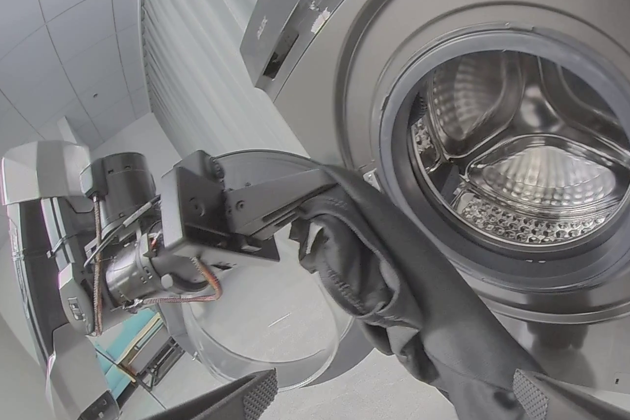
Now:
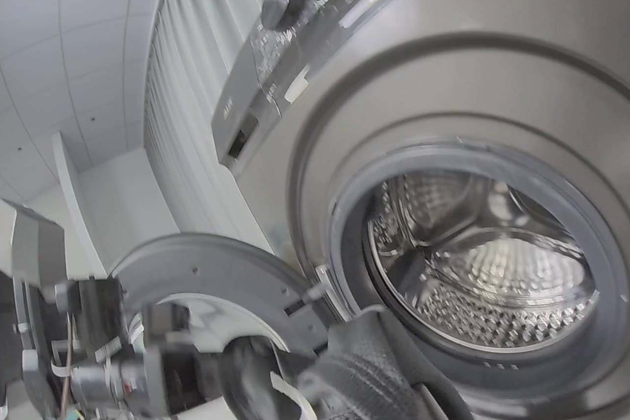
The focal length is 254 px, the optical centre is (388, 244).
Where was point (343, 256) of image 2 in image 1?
[393, 154]
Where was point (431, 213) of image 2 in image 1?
[462, 126]
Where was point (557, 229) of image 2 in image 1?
[588, 134]
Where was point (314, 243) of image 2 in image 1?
[360, 150]
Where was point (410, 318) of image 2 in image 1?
[454, 219]
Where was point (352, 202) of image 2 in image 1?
[403, 95]
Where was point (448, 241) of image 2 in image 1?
[481, 152]
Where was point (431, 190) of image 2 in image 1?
[461, 103]
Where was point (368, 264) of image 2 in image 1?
[413, 166]
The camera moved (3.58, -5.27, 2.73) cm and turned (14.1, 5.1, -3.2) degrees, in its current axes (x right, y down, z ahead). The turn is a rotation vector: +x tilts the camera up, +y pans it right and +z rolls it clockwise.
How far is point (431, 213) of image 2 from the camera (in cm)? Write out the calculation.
In image 1: (462, 126)
Lens distortion: too large to triangulate
Estimated depth ≈ 57.8 cm
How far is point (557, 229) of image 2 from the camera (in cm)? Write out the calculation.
In image 1: (588, 134)
Lens distortion: too large to triangulate
Estimated depth ≈ 42.0 cm
